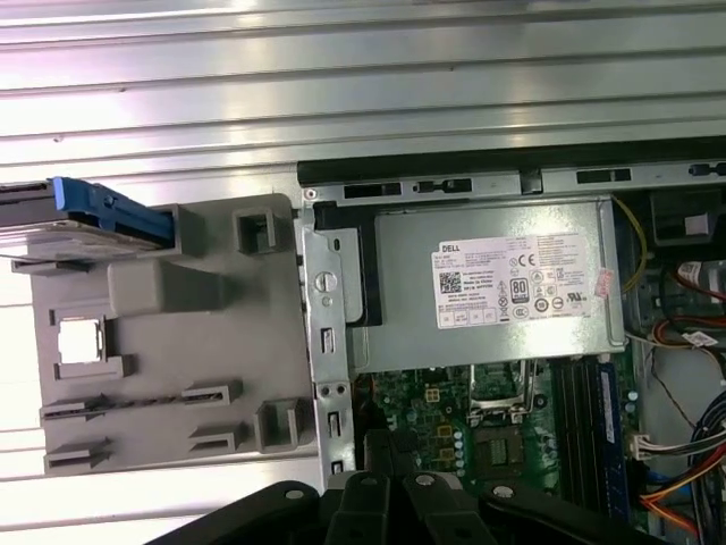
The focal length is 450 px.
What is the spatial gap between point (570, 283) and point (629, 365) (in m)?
0.195

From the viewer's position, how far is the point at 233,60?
383 mm

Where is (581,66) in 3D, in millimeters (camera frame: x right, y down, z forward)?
(192, -186, 389)

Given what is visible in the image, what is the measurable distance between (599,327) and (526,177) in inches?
3.26

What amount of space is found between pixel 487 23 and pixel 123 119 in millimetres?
325

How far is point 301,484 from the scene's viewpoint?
0.108m

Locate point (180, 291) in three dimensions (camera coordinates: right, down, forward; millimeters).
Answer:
(-105, 7, 261)

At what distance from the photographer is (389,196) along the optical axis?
0.696ft

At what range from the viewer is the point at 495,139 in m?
0.386

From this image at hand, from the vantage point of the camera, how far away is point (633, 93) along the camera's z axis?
0.389 meters

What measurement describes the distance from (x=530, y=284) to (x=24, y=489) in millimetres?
424

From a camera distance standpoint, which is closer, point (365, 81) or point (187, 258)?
point (187, 258)

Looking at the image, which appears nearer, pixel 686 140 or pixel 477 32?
pixel 686 140

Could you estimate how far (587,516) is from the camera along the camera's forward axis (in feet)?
0.319

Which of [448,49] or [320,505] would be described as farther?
[448,49]

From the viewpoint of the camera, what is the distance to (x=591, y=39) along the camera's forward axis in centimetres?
39.0

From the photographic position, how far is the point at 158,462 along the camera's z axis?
0.363m
